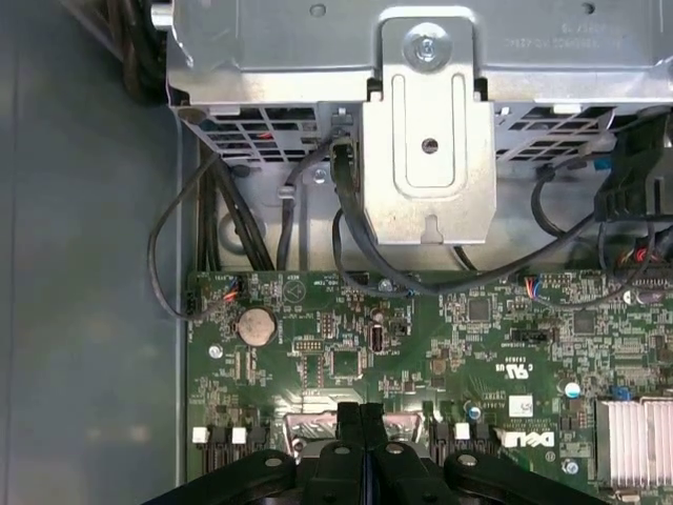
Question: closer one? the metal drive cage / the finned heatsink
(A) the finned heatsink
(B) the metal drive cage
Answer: (B) the metal drive cage

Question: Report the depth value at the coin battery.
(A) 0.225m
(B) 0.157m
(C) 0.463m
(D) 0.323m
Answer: (A) 0.225m

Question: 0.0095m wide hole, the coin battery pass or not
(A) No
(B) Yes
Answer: (A) No

